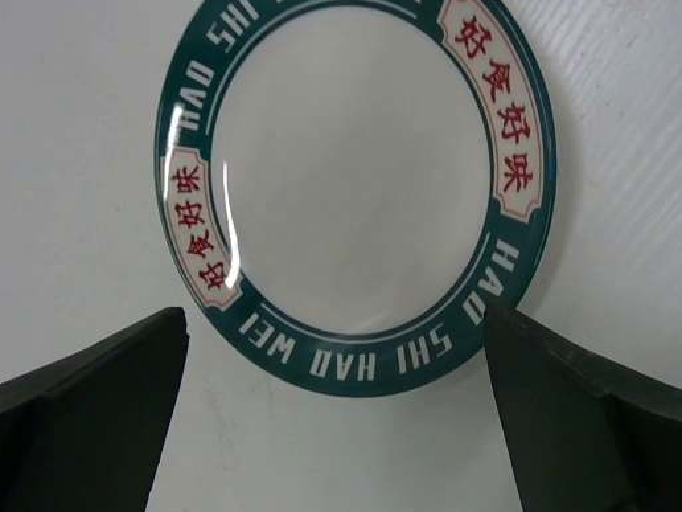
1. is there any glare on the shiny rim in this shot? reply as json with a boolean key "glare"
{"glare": true}
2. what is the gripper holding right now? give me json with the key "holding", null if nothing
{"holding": null}
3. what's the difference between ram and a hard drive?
ram holds data temporarily while the computer is working, while a hard drive keeps it even when the power is off.
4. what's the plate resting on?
a whitish surface
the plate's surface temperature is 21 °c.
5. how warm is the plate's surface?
21 °c
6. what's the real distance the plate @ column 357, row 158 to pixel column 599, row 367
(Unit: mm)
Approximately 158 millimeters
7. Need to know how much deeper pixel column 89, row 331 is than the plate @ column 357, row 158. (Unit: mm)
Approximately 132 millimeters
